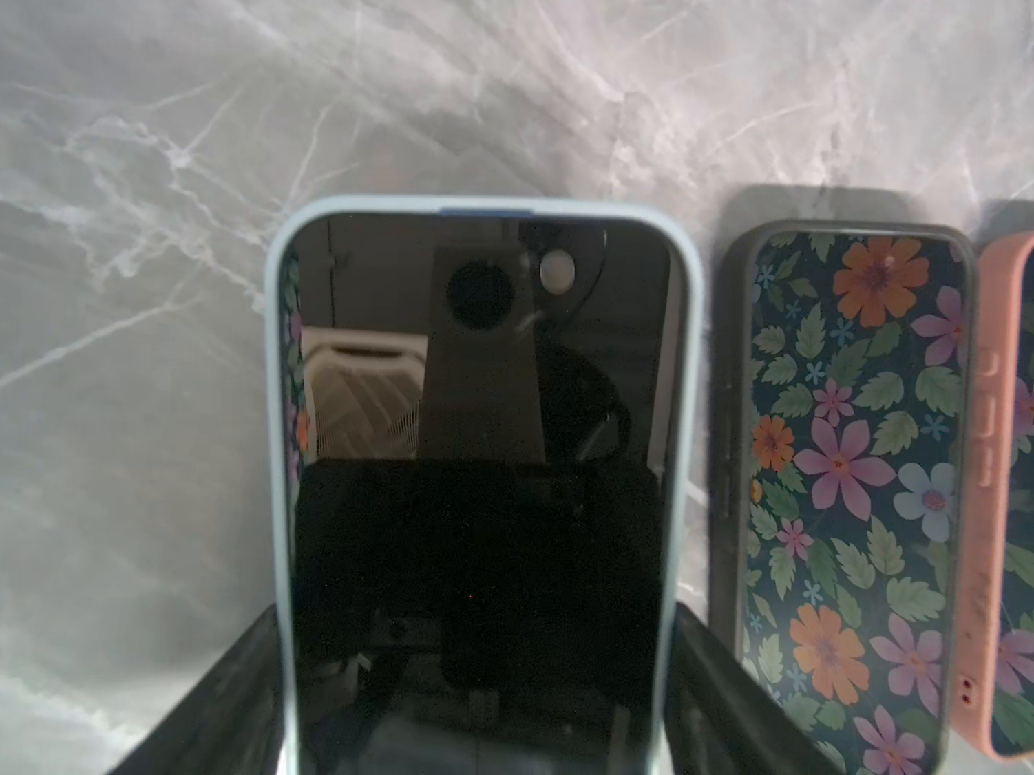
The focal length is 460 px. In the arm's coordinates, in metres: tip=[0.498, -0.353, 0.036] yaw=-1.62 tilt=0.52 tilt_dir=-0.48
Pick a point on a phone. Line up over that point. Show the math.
Phone: pixel (845, 314)
Going straight down, the gripper lands at: (461, 596)
Error right in the image ≈ 0.094 m
Error up in the image ≈ 0.064 m
Image right, in the arm's axes = (cos(yaw), sin(yaw)) = (cos(-1.62), sin(-1.62)) = (-0.049, -0.999)
Image up, in the arm's axes = (-sin(yaw), cos(yaw)) = (0.999, -0.049)
Move = error right × image right + error up × image up = 0.094 × (-0.049, -0.999) + 0.064 × (0.999, -0.049) = (0.059, -0.097) m
Target = tip + move = (0.498, -0.353) + (0.059, -0.097) = (0.557, -0.450) m
Distance to move = √(0.059² + (-0.097)²) = 0.114 m
Lined up before the move (within 0.02 m)? 0.114 ≥ 0.02, so no
